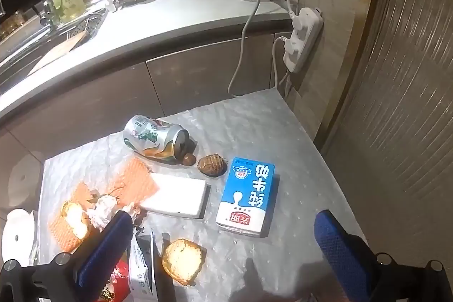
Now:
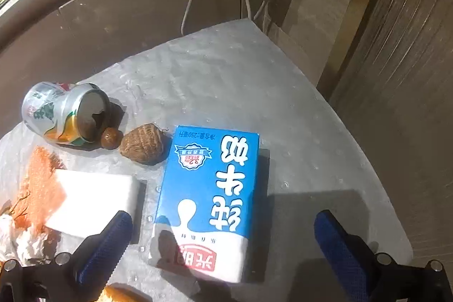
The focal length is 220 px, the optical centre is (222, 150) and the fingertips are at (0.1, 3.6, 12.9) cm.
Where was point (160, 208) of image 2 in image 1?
[225, 195]
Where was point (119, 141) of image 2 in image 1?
[194, 161]
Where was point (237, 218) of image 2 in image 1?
[261, 201]
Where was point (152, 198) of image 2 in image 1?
[213, 194]
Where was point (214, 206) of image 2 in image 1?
[251, 195]
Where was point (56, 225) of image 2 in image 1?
[149, 205]
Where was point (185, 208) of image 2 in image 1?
[237, 195]
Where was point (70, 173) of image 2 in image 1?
[162, 175]
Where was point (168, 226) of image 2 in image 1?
[228, 203]
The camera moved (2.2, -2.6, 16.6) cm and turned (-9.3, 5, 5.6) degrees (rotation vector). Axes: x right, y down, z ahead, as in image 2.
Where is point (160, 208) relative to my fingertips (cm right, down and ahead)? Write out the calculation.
Match in image 1: (225, 195)
Lens distortion: small
Without the rotation = (225, 195) rotated by (9.3, -5, -5.6) degrees = (208, 159)
Disparity in y = 159 - 208 = -49 px
Pixels from centre = 159 - 150 = 9 px
Depth = (focal length * move down - pixels from centre * move ahead) / disparity = (220 * (-2.6) - 9 * 16.6) / (-49) = (-572 - 149.4) / (-49) = -721.4 / (-49) = 14.7 cm
Right of the camera: about -4.4 cm
Down from the camera: about 4.1 cm
From the fingertips = (right, down, depth) - fingertips = (-4.4, 4.1, 14.7) - (0.1, 3.6, 12.9) = (-4.5, 0.5, 1.8) cm
Is that point where the fingertips would close? no
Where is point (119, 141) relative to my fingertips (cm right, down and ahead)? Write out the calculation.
Match in image 1: (194, 161)
Lens distortion: too large to triangulate
Depth: about 20.6 cm
Right of the camera: about -10.5 cm
Down from the camera: about -0.9 cm
From the fingertips = (right, down, depth) - fingertips = (-10.5, -0.9, 20.6) - (0.1, 3.6, 12.9) = (-10.6, -4.5, 7.7) cm
Is that point where the fingertips would close? no
